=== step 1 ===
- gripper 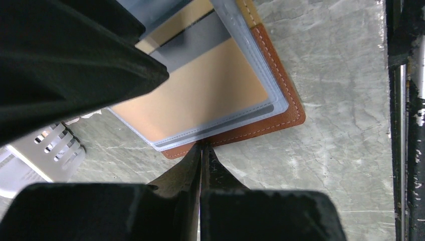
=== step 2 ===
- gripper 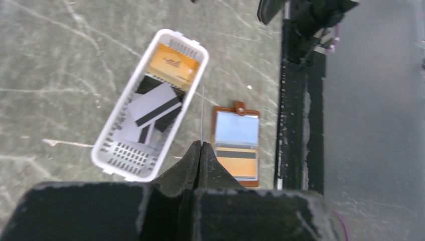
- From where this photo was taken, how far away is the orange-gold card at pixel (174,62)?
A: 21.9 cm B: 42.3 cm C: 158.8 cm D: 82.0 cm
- B: 42.3 cm
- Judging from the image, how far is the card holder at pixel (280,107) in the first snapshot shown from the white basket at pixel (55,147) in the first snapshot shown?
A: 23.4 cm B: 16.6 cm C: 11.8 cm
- B: 16.6 cm
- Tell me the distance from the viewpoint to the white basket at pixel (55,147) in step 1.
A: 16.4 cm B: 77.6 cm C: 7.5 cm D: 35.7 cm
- A: 16.4 cm
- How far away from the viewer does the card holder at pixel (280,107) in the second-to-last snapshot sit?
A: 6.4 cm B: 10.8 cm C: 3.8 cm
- B: 10.8 cm
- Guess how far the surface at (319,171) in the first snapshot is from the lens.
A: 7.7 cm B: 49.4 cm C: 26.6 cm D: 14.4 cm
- D: 14.4 cm
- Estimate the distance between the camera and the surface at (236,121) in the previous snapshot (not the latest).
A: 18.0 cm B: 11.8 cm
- B: 11.8 cm
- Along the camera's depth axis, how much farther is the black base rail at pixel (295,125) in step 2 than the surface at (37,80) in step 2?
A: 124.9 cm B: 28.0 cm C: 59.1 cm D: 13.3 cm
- D: 13.3 cm
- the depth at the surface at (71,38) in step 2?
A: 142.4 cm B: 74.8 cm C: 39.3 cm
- C: 39.3 cm
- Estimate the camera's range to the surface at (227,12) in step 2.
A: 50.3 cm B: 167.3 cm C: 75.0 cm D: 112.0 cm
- A: 50.3 cm
